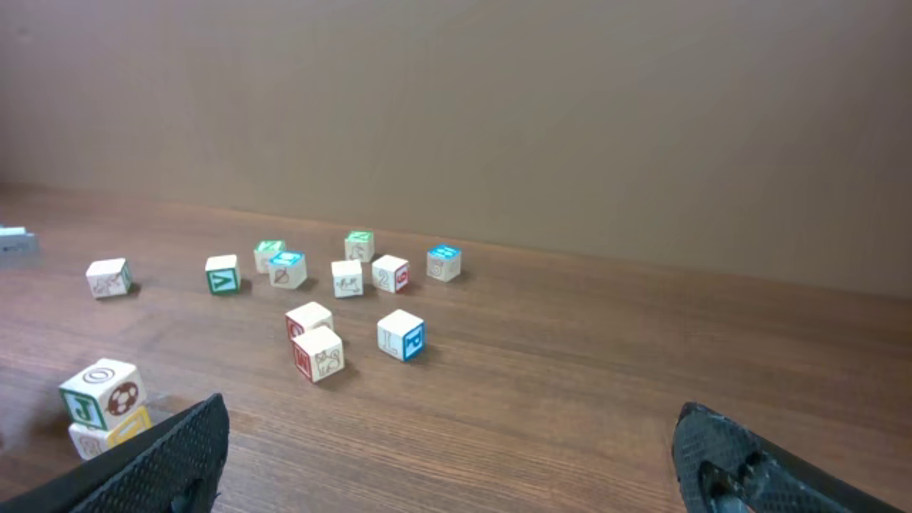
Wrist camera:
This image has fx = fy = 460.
**To make the blue-faced cube at [401, 327]'s bounding box enclose the pale cube at [103, 392] as well, do you extend it on the left or right side?
[A] right
[B] left**
B

**To find the pale cube at [103, 392] in a copy of this photo rotated 180 degrees, should you look on the right or left?
[A] left
[B] right**
B

